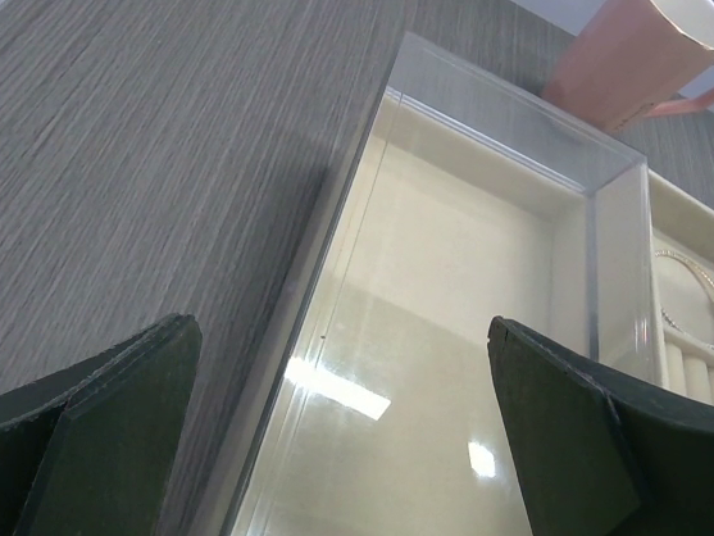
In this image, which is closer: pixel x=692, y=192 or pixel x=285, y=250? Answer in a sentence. Pixel x=285, y=250 is closer.
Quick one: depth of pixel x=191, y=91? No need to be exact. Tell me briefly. 293 millimeters, roughly.
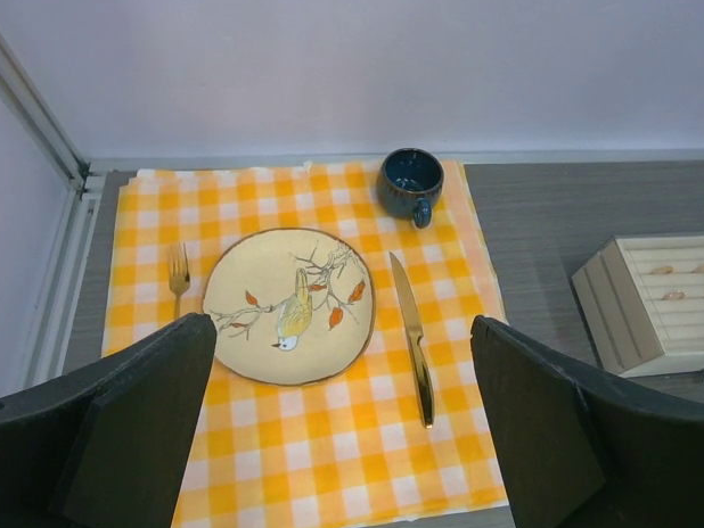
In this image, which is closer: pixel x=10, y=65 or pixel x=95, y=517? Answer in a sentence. Pixel x=95, y=517 is closer.
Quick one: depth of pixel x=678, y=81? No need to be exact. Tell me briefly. 602 millimeters, roughly.
